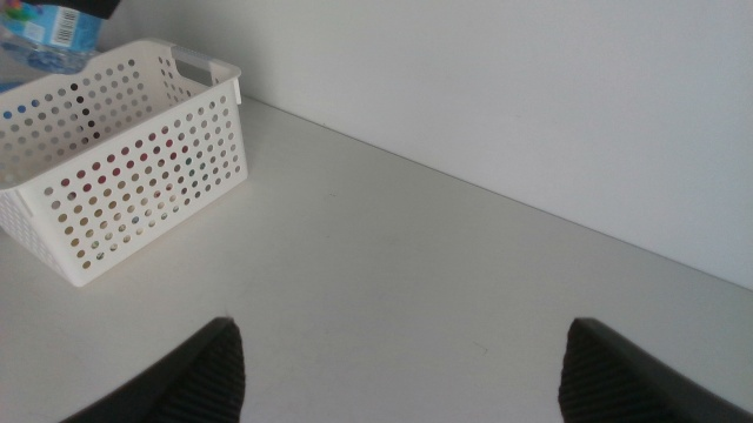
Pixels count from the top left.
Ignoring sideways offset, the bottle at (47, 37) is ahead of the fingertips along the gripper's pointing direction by 31.4 cm.
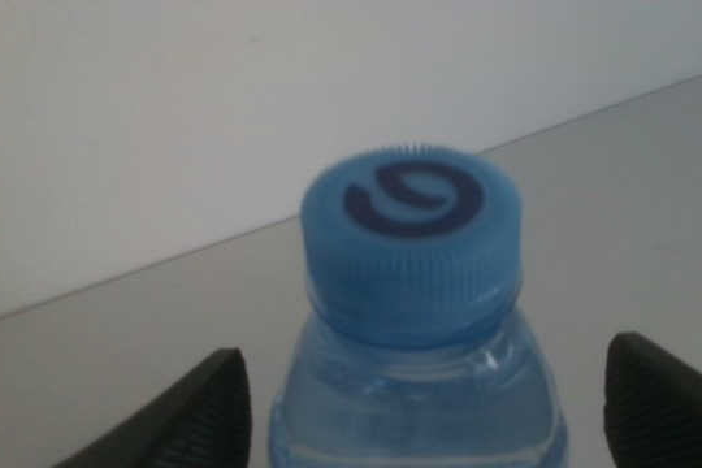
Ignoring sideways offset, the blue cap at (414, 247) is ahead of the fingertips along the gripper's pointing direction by 21.7 cm.
